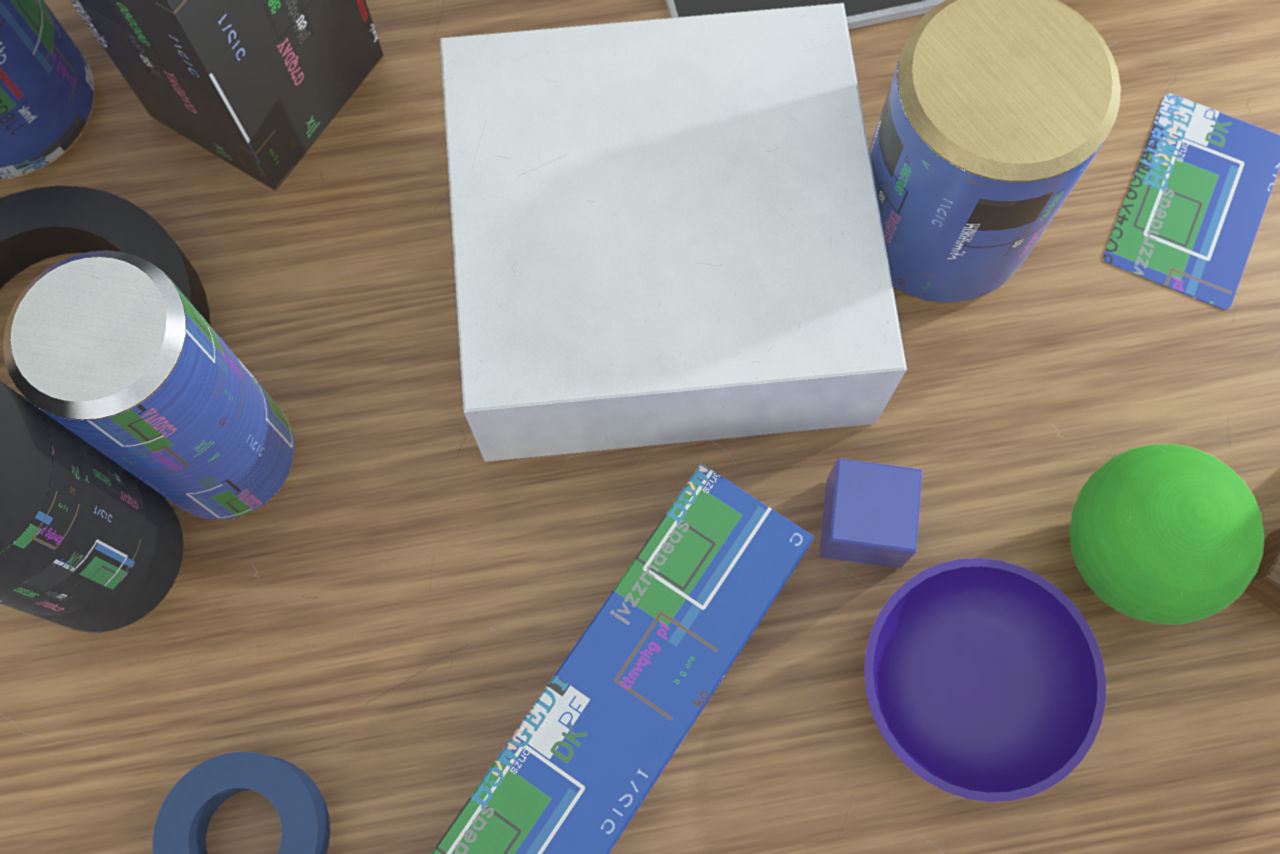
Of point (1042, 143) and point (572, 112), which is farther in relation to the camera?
point (572, 112)

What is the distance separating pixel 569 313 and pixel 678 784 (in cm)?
17.3

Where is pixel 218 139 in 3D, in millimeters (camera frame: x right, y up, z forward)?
(-169, 115, 518)

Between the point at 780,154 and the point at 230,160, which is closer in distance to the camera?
the point at 780,154

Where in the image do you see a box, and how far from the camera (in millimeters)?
(665, 233), 462 millimeters

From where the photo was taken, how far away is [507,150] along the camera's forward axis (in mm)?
471

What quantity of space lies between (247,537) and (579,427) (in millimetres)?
136

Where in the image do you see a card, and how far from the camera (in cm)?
(1195, 201), 53.5 cm

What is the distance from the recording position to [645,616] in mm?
447

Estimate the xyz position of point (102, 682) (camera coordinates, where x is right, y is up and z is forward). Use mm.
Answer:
(-198, -94, 477)

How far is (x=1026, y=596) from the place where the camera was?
47.0 cm

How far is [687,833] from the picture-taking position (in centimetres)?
46.1

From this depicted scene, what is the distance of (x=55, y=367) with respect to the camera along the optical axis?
0.37 metres

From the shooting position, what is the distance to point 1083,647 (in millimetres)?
458

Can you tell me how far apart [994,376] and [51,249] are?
1.253ft

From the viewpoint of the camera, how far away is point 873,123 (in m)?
0.55

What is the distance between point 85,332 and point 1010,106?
0.30m

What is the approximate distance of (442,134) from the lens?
0.55 metres

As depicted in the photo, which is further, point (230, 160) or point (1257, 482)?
point (230, 160)
